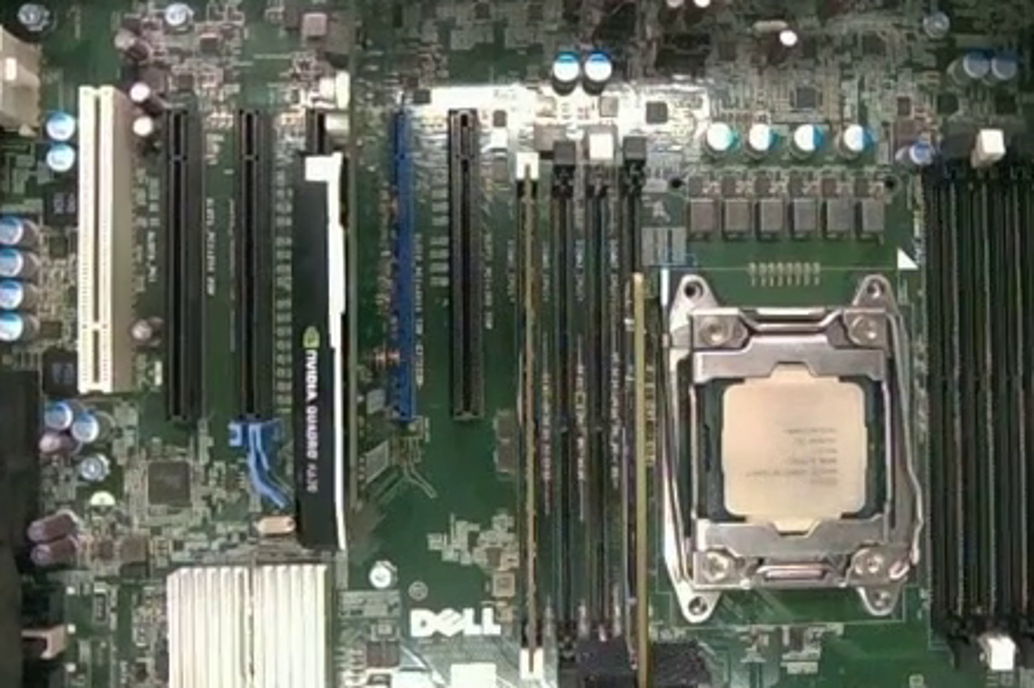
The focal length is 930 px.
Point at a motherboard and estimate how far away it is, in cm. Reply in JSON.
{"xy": [553, 336], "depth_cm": 27.6}
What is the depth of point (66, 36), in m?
0.271
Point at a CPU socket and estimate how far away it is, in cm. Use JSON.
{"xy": [788, 480], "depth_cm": 27.3}
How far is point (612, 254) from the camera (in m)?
0.277
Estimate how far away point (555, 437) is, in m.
0.275
